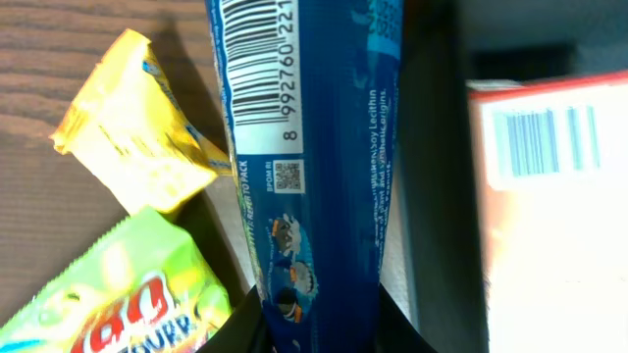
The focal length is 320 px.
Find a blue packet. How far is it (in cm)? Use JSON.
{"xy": [306, 52], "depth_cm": 5.4}
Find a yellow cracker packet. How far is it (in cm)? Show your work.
Location: (125, 131)
Opposite edges: (90, 77), (177, 206)
Apparent size = √((177 − 90)² + (206 − 77)²) = 156 px
True size ≈ 6.2 cm
Depth = focal length × true size / apparent size = 320 × 6.2 / 156 = 12.7 cm
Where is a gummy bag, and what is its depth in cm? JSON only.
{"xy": [135, 300], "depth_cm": 14.1}
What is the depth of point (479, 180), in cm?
10.7
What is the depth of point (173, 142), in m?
0.128
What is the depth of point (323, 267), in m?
0.060
